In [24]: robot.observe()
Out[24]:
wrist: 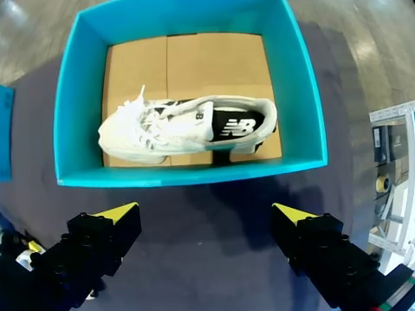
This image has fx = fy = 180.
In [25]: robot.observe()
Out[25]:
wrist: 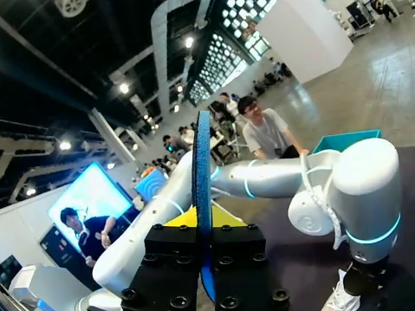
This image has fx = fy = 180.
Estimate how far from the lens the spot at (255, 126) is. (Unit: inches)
70.2
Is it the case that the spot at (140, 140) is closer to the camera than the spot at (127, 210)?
no
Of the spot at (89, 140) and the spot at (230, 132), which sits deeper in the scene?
spot at (89, 140)
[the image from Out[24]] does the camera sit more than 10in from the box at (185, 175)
no
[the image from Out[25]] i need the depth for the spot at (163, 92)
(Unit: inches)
278.8
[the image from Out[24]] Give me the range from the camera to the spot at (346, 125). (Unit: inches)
13.5
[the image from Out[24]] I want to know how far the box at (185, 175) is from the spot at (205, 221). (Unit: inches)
6.4
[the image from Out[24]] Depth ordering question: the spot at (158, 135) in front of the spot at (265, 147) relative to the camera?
yes
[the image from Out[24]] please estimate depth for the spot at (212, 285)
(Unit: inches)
13.3
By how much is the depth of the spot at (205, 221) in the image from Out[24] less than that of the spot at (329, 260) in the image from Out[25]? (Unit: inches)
4.7
